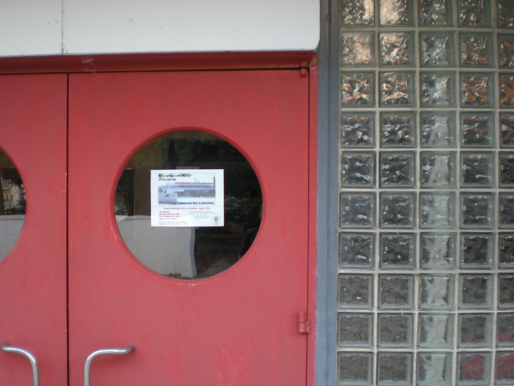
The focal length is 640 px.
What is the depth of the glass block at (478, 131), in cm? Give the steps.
Edge pixels: (476, 113), (476, 146)
True size ≈ 12.6 cm
Apparent size = 146 - 113 = 33 px
Distance from the camera = focal length × true size / apparent size = 640 × 12.6 / 33 = 244.4 cm
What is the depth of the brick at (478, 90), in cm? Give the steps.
Edge pixels: (476, 73), (476, 107)
True size ≈ 12.7 cm
Apparent size = 107 - 73 = 34 px
Distance from the camera = focal length × true size / apparent size = 640 × 12.7 / 34 = 239.1 cm
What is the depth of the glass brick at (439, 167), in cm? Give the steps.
Edge pixels: (437, 152), (437, 186)
True size ≈ 13.0 cm
Apparent size = 186 - 152 = 34 px
Distance from the camera = focal length × true size / apparent size = 640 × 13.0 / 34 = 244.7 cm
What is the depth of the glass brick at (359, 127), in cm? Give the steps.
Edge pixels: (357, 113), (357, 146)
True size ≈ 13.0 cm
Apparent size = 146 - 113 = 33 px
Distance from the camera = focal length × true size / apparent size = 640 × 13.0 / 33 = 252.1 cm
